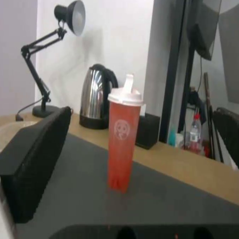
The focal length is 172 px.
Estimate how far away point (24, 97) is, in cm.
121.6
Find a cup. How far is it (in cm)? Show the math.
Pixel: (122, 144)
Edges: (108, 133), (136, 133)
Size in the image = 136 - 108 = 28 px
Physical size ~ 6.8 cm
Depth = focal length * physical size / size in the image = 172 * 6.8 / 28 = 41.8 cm
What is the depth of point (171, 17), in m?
1.019
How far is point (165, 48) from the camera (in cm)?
99.8
